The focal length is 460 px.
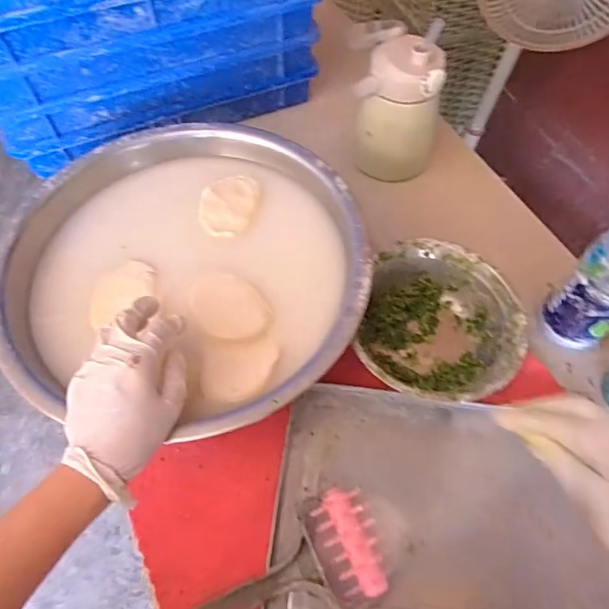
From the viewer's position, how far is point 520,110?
1236 mm

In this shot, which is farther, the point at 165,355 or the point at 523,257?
the point at 523,257

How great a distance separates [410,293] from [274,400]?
0.821 ft

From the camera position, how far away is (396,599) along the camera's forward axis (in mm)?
425

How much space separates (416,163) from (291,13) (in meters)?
0.266

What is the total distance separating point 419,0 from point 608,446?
111.2 cm

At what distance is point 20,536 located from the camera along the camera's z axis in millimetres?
314

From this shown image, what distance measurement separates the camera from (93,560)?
3.738ft

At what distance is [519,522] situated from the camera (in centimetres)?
45.2

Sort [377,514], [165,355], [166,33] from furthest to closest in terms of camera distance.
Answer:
[166,33], [377,514], [165,355]

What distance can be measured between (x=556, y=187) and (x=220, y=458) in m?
1.142

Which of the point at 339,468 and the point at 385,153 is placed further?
the point at 385,153

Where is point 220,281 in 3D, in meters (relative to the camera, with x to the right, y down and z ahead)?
(-0.091, -0.027, 0.506)

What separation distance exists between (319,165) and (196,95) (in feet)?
0.818

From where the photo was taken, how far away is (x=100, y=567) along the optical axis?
3.744ft

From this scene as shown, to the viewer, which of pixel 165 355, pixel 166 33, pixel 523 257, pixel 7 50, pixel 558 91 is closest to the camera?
pixel 165 355

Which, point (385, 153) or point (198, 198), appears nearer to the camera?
point (198, 198)

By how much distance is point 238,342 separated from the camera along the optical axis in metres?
0.472

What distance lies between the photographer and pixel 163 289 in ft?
1.612

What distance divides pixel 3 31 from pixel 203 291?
35.6 centimetres

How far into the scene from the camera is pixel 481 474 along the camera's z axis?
474 mm

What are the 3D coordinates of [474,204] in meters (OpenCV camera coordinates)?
(0.256, -0.154, 0.697)

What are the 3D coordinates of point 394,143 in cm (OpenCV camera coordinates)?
(12.1, -22.0, 61.8)
